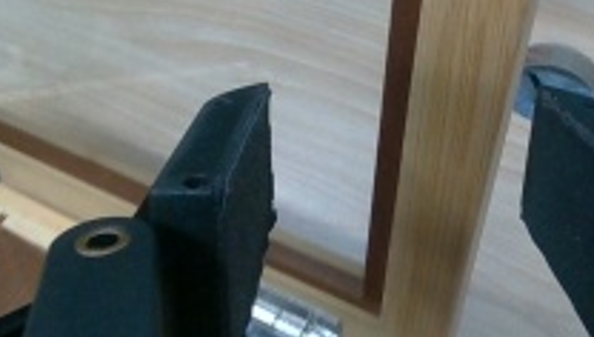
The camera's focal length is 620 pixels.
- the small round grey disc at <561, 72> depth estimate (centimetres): 29.4
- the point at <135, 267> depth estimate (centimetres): 6.9
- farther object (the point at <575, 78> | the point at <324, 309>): point at <575, 78>
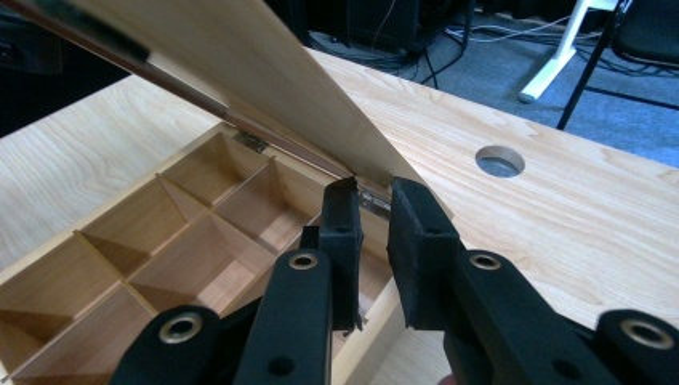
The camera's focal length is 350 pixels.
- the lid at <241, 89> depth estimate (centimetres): 6.9
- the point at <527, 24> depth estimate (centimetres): 185.7
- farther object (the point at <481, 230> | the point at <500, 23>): point at <500, 23>
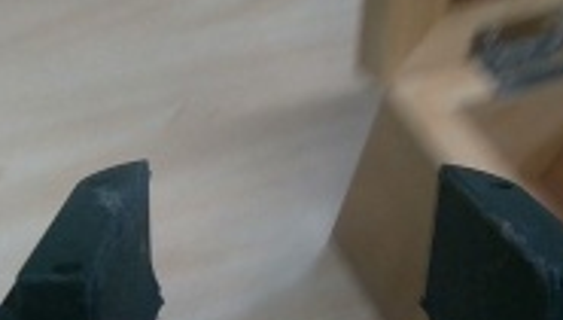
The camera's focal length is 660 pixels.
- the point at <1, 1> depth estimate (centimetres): 28.4
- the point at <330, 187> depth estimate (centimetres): 24.4
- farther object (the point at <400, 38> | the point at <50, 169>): point at <50, 169>
